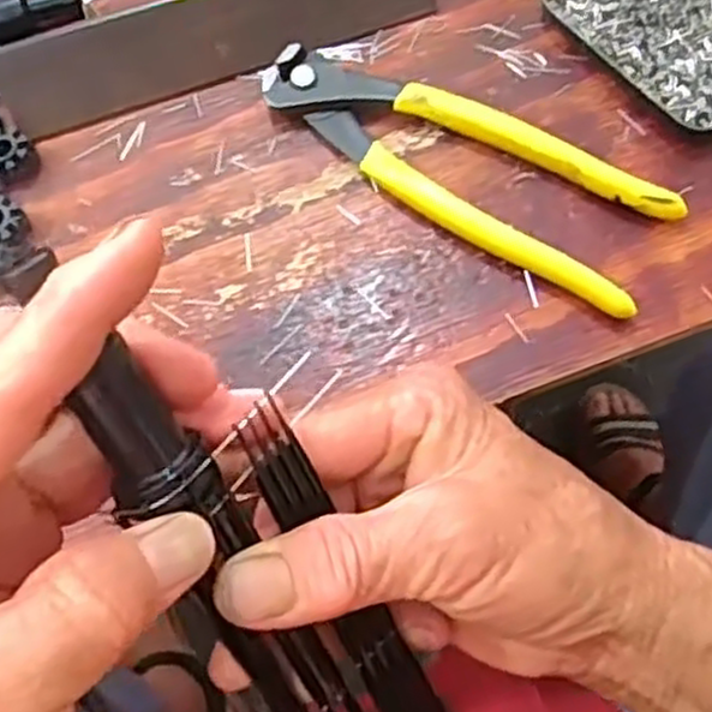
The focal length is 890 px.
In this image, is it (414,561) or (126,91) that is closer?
(414,561)

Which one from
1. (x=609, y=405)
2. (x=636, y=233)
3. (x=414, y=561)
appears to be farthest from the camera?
(x=609, y=405)

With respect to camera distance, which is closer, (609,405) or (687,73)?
(687,73)

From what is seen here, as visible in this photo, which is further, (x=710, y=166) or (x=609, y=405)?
(x=609, y=405)

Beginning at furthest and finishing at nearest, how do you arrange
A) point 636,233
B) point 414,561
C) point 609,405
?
point 609,405 > point 636,233 > point 414,561

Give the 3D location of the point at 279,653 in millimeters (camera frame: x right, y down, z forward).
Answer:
(-20, 79, 248)

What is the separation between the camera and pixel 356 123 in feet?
1.14

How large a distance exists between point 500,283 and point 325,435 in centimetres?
11.3

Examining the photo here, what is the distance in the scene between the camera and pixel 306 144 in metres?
0.35

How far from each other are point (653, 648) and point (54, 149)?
0.925 ft

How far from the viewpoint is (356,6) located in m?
0.36

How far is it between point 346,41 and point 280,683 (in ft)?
0.80

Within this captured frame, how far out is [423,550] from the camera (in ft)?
0.74

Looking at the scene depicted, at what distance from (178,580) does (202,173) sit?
187 mm

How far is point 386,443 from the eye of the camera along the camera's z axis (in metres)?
0.25

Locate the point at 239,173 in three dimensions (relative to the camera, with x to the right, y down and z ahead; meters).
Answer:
(-0.046, -0.072, 0.350)

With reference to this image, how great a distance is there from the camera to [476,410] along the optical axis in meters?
0.25

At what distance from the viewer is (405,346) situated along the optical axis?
32.7cm

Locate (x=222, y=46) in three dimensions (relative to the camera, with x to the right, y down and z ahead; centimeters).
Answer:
(-5.4, -12.5, 35.4)

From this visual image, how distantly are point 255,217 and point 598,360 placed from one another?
141 mm

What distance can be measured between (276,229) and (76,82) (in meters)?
0.10

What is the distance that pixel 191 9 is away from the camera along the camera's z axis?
0.35 metres

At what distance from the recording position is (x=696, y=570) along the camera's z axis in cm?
24.9
